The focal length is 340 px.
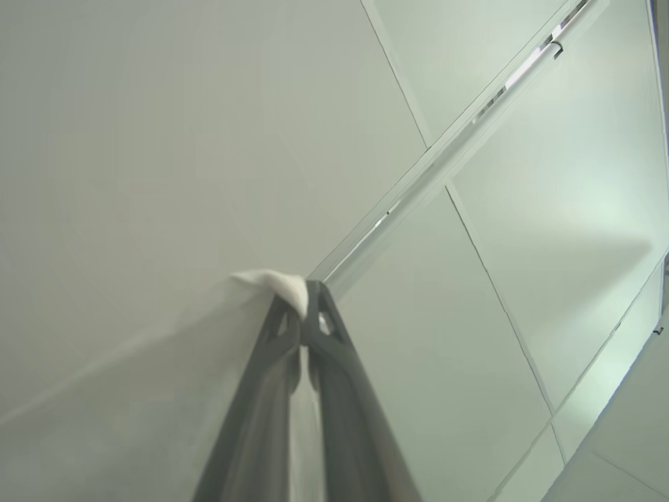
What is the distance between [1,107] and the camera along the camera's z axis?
26.6cm

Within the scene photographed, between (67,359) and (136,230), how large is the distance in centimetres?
16.5

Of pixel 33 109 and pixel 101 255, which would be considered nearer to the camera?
pixel 33 109

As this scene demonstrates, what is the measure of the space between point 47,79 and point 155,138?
10.2cm

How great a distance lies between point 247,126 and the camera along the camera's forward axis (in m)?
0.41

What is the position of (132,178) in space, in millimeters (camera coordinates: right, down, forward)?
(-211, -76, 342)

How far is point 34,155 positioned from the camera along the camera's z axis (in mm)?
291

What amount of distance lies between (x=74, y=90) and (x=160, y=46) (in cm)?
9.9

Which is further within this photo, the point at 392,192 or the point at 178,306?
the point at 392,192

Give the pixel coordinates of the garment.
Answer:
(273,282)

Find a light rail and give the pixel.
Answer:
[454,153]

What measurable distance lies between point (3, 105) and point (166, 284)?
0.23 m

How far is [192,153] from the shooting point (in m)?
0.37

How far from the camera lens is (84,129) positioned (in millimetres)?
304

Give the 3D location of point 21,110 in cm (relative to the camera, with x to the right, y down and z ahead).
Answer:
(-27.8, -12.5, 27.4)

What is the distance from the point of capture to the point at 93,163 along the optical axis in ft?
1.05

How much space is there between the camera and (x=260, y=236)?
1.464ft

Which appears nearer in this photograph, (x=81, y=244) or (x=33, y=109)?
(x=33, y=109)

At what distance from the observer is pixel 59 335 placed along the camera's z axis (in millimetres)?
365
